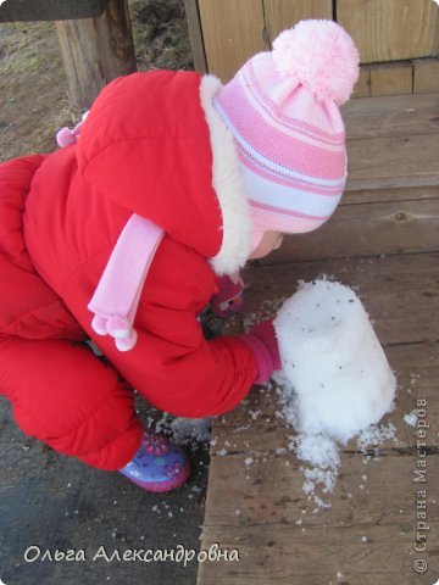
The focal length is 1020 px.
Measured in 3D, the distance from the snow pile near (331, 377) to the knitted hat near (292, 126) is 0.32 m.
Relative to the camera, the purple and pink boot near (157, 464) sits at a depth of 1.45 m.
Between the knitted hat near (292, 126) and the pink mitten near (264, 349), the nearer to the camera turns out to be the knitted hat.
The camera sees pixel (185, 494) at a depth of 1.48 m.
The estimated distance from pixel (89, 84) to the pink mitten near (264, 349) is 0.56 m.
